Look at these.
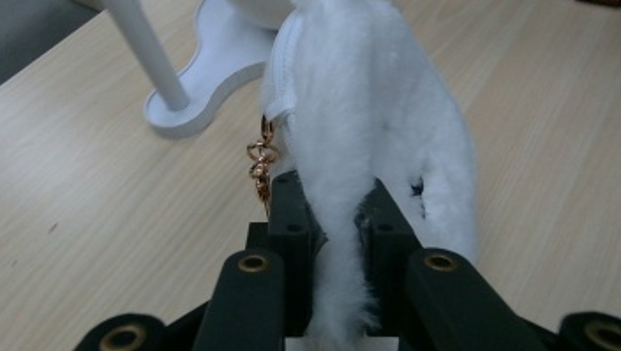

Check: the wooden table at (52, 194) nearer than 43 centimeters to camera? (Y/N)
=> Y.
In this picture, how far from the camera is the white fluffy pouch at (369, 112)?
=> 11.1 centimeters.
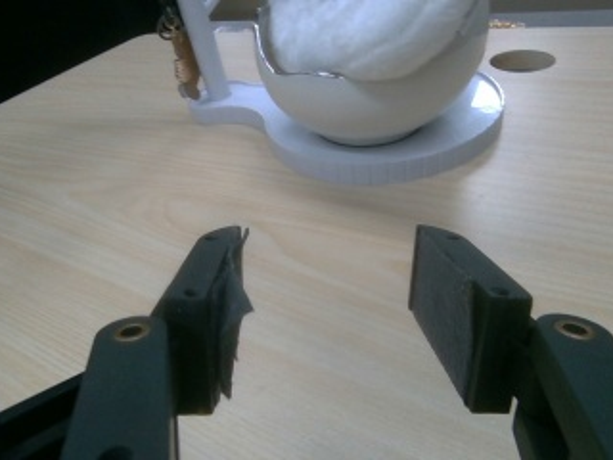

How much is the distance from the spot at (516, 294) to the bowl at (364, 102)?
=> 16.2 centimeters.
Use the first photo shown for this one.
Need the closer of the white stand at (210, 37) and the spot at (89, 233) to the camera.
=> The spot at (89, 233).
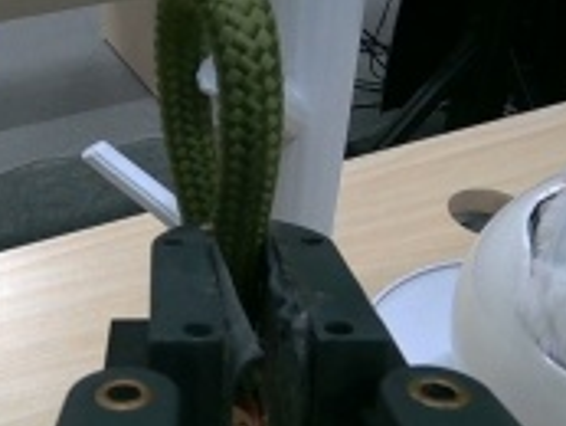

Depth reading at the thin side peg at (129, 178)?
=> 17.3 centimeters.
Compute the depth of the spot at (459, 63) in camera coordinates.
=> 147.3 centimeters.
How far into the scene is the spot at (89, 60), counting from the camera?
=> 202.6 centimeters.
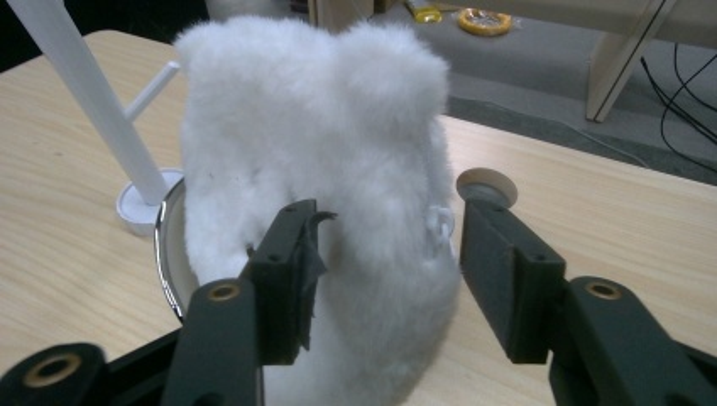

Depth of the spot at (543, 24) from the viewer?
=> 198.5 centimeters.
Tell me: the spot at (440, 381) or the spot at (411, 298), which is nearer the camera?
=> The spot at (411, 298).
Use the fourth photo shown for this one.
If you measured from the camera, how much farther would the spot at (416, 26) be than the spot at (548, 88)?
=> 38.9 centimeters.
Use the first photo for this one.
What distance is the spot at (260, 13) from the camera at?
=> 30.3 centimeters.
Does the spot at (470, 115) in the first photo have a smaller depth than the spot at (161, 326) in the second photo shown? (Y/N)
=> N.
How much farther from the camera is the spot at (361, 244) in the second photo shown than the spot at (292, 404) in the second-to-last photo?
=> 13.5 centimeters.
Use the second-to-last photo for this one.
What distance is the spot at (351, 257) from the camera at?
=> 40.5 centimeters.
